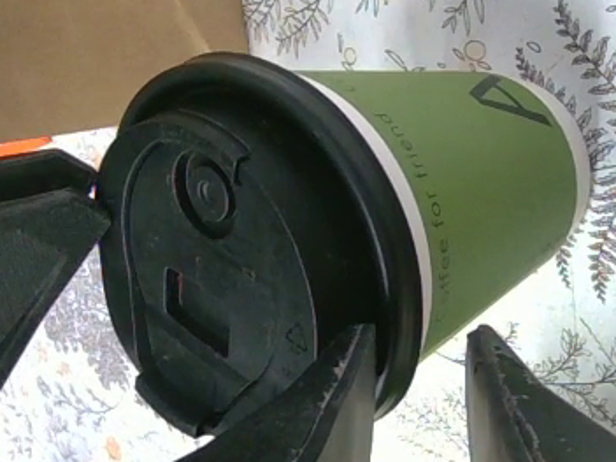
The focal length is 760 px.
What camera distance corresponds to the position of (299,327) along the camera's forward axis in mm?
146

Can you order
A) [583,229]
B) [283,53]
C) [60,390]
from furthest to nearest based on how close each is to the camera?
[60,390] → [283,53] → [583,229]

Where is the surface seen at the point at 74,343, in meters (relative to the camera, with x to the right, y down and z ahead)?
(-0.153, 0.075, 0.533)

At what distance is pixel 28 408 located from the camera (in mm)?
628

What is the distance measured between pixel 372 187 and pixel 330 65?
16.2 centimetres

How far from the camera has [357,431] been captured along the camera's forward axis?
114 millimetres

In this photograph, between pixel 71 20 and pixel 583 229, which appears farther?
pixel 71 20

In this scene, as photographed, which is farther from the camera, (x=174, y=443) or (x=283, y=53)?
(x=174, y=443)

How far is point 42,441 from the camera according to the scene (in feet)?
2.055

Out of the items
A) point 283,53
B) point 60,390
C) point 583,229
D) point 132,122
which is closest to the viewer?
point 132,122

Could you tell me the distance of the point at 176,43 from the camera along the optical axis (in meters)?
0.303

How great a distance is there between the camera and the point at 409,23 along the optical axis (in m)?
0.261

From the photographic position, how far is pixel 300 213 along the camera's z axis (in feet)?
0.462

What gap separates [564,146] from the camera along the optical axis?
0.665ft

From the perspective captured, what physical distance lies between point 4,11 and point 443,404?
0.206 metres

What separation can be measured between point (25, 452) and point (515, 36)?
0.574 meters

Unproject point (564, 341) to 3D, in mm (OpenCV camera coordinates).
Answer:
(86, 37, 246)

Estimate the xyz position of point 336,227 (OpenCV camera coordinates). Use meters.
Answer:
(0.006, -0.001, 0.142)

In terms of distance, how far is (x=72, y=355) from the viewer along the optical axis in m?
0.538

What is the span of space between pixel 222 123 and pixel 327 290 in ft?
0.124

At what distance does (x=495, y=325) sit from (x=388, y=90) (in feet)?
0.419

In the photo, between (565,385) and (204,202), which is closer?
(204,202)

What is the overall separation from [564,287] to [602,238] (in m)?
0.023
